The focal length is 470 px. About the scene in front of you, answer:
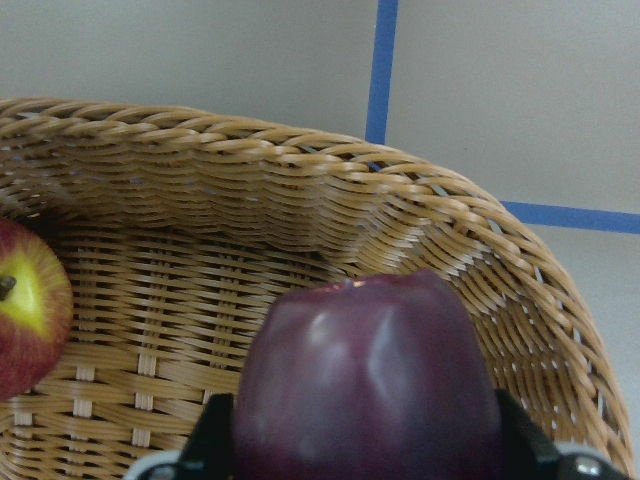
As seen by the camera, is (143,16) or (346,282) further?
(143,16)

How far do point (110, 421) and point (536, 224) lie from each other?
227 mm

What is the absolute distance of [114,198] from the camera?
0.673ft

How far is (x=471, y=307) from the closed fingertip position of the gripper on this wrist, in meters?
0.072

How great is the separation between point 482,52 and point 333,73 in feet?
0.244

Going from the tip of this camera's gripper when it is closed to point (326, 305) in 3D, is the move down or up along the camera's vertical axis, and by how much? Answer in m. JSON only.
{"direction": "up", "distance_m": 0.038}

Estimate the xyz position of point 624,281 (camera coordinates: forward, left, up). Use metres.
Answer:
(0.227, -0.148, -0.020)

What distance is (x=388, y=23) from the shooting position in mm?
232

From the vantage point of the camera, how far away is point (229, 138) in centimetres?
16.9

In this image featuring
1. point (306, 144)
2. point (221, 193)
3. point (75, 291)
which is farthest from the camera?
point (75, 291)

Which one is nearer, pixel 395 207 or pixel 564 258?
pixel 395 207

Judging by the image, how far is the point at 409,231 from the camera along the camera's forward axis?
0.613 feet

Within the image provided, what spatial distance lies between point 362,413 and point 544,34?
206mm

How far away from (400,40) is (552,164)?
0.318ft

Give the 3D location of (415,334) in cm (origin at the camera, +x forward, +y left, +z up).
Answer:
(13.2, -2.7, -2.7)

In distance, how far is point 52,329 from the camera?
0.625 ft

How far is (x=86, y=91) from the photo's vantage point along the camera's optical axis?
23.8cm

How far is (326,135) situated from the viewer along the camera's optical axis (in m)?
0.168

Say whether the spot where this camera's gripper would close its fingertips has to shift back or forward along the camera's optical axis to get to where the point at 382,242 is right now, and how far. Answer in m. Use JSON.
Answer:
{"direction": "forward", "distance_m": 0.040}

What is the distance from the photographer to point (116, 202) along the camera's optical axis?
0.208 meters

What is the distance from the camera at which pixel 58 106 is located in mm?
169

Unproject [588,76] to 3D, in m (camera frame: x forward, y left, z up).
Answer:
(0.228, -0.131, 0.081)

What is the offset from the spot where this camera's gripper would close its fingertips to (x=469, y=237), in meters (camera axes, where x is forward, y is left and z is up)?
(0.014, -0.043, 0.059)

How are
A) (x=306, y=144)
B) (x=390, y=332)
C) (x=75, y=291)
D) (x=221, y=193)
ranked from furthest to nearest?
1. (x=75, y=291)
2. (x=221, y=193)
3. (x=306, y=144)
4. (x=390, y=332)

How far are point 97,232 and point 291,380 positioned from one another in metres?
0.141

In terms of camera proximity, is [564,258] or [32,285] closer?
[32,285]

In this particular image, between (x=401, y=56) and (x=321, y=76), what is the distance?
0.041 metres
